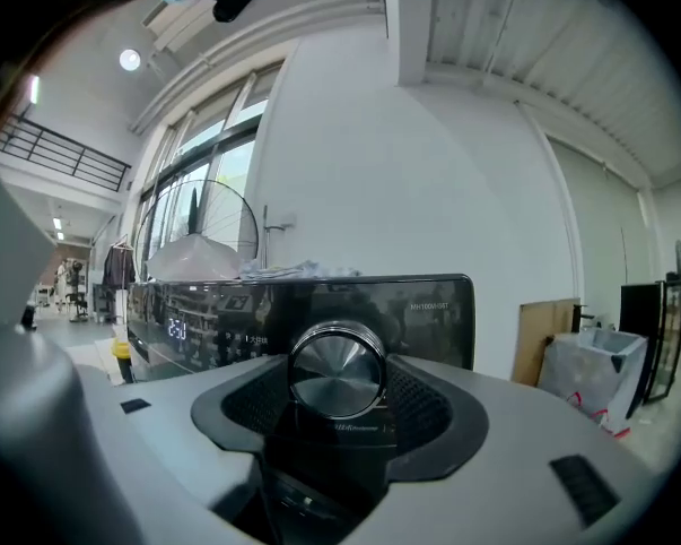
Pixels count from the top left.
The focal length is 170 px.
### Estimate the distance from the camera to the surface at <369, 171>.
88.6 cm

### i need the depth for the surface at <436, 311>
11.3 cm

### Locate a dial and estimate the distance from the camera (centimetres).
<338, 371>, 9.2 cm

